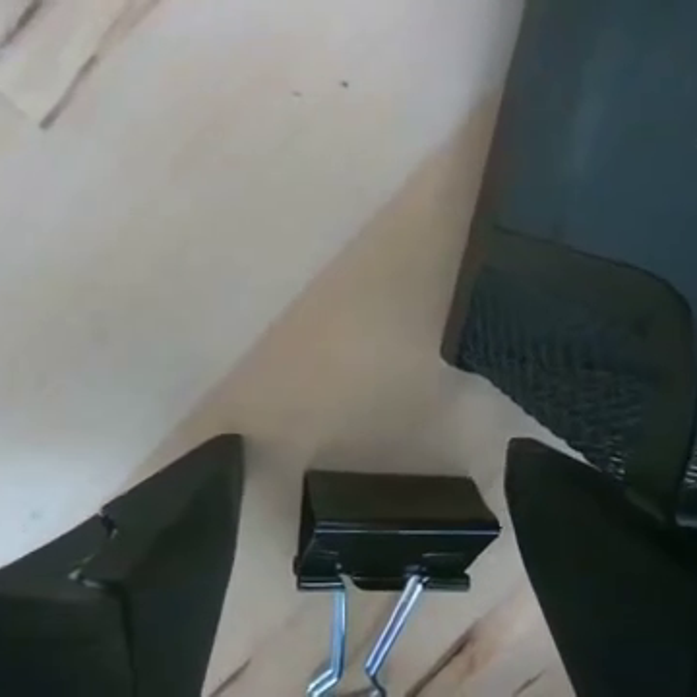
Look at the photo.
The distance from the fingertips to the black binder clip at <397, 529> is 0.013 metres.
